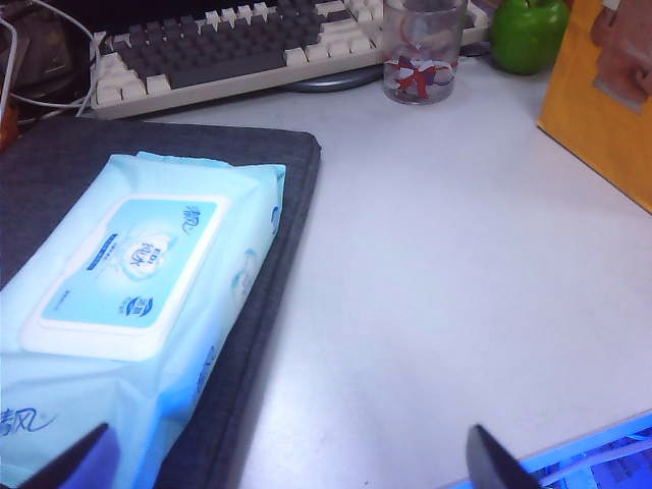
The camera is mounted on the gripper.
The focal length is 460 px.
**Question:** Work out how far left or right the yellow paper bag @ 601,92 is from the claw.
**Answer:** Something like 20.8 centimetres right.

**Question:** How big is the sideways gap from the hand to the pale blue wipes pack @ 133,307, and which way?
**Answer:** Should be 8.6 centimetres left.

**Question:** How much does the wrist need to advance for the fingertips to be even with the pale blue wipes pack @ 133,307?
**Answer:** 11.2 centimetres along the approach axis.

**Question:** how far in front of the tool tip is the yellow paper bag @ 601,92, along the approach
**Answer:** Estimated 30.1 centimetres.

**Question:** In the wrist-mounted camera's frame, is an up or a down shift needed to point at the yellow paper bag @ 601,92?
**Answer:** Up, in the image.

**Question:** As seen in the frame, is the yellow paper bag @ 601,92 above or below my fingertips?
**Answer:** The yellow paper bag @ 601,92 appears above the fingertips in the frame.

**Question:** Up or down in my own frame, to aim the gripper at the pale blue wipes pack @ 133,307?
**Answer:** Go down.

